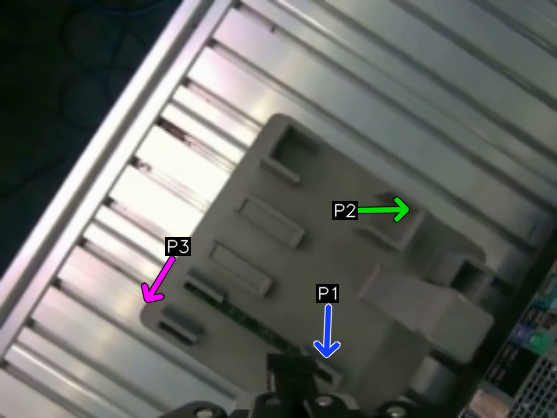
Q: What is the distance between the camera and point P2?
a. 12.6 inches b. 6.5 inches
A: a.
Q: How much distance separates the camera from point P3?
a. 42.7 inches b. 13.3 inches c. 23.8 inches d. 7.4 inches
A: b.
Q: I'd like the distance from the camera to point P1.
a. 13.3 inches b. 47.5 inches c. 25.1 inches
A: a.
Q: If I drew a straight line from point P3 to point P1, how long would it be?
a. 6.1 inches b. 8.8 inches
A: a.
